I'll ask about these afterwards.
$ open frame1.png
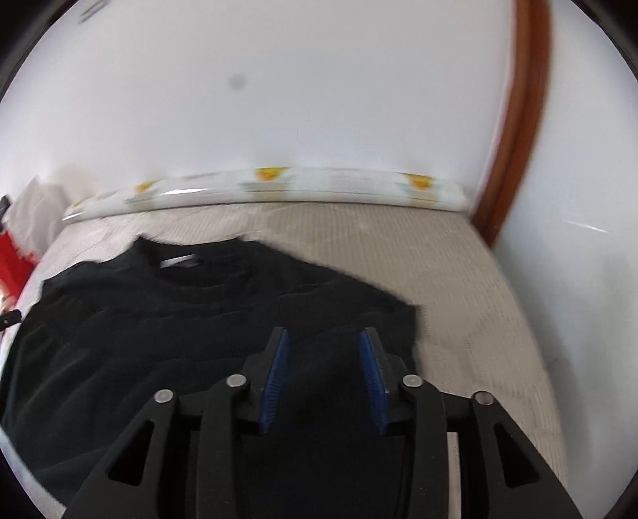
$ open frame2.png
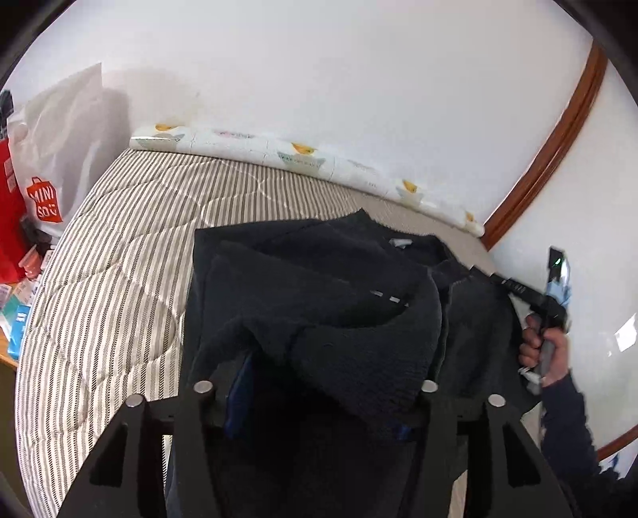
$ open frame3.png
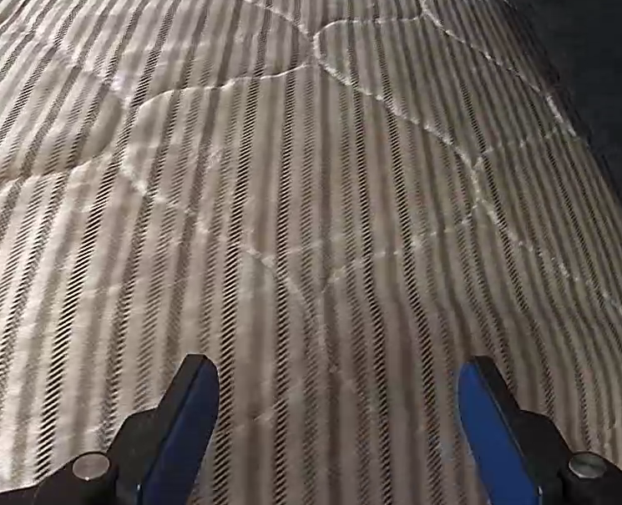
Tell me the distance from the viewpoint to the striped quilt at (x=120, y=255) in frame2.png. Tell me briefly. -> Close to 19.4 cm.
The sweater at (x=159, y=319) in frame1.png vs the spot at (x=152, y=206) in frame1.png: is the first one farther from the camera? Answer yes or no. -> no
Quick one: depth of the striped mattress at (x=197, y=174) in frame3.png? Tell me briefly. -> Around 17.9 cm.
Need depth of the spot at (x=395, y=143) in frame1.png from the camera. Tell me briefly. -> I'd estimate 36.5 cm.
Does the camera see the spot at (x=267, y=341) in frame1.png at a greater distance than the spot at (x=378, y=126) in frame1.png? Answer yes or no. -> no
